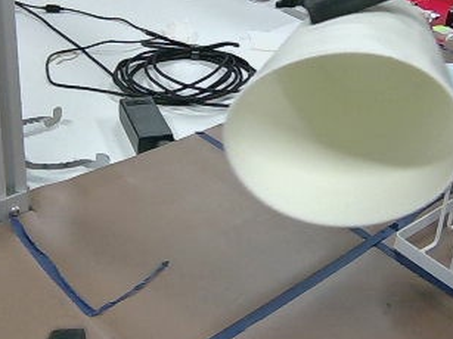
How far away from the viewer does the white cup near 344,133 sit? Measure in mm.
About 294 mm.
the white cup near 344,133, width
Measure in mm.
About 97 mm.
